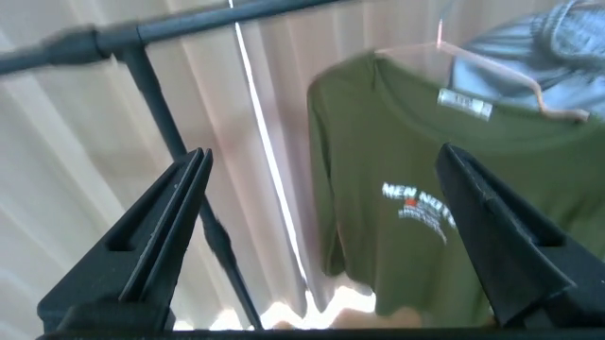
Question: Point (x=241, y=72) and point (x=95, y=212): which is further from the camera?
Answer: It's point (x=95, y=212).

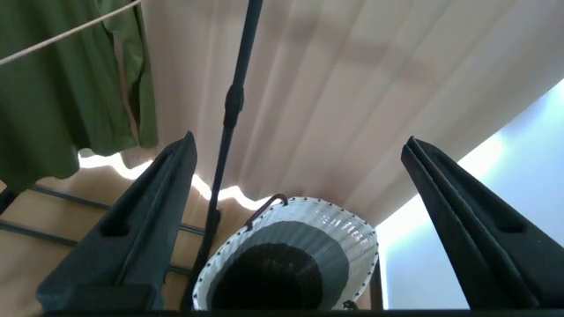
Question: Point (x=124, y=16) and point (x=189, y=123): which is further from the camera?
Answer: It's point (x=189, y=123).

